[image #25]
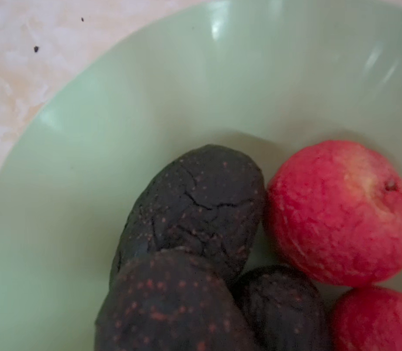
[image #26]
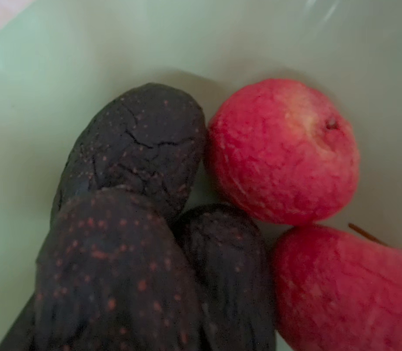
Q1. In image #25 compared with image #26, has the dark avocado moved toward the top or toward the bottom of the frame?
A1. toward the bottom

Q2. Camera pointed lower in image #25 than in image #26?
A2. no

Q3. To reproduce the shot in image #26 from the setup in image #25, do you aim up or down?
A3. down

